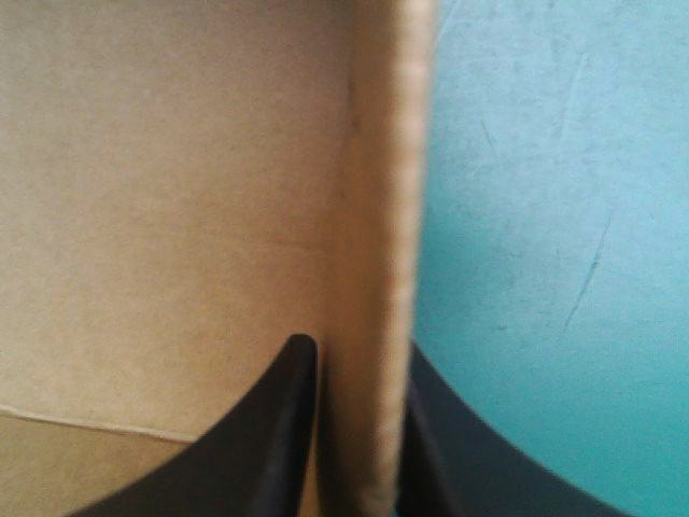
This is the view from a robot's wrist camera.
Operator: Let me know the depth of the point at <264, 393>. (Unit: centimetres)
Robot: approx. 9.1 centimetres
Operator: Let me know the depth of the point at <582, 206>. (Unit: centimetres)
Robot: approx. 17.3 centimetres
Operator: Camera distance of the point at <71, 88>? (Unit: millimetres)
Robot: approx. 174 millimetres
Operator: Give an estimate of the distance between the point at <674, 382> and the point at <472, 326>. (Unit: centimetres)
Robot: approx. 7.0 centimetres
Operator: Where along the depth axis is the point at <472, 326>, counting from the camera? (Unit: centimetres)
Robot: approx. 18.4 centimetres
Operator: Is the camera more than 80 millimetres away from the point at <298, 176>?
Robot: yes
